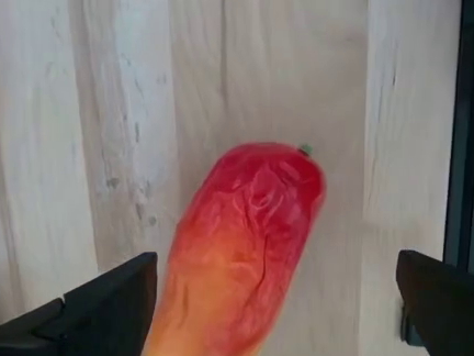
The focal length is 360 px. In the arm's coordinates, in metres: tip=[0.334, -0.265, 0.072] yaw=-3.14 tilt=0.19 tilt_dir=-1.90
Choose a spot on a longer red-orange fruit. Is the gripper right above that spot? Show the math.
Longer red-orange fruit: at (244, 226)
Spot straight below the gripper: (264, 237)
Error right in the image ~ -0.008 m
Error up in the image ~ 0.004 m
Image right, in the arm's axes = (cos(yaw), sin(yaw)) = (cos(-3.14), sin(-3.14)) = (-1.000, -0.002)
Image up, in the arm's axes = (-sin(yaw), cos(yaw)) = (0.002, -1.000)
Move = error right * image right + error up * image up = -0.008 * (-1.000, -0.002) + 0.004 * (0.002, -1.000) = (0.008, -0.004) m
Target = tip + move = (0.334, -0.265) + (0.008, -0.004) = (0.342, -0.269) m
Length of the move = sqrt(0.008**2 + (-0.004)**2) = 0.009 m
Lined up (within 0.02 m)? 0.009 < 0.02, so yes
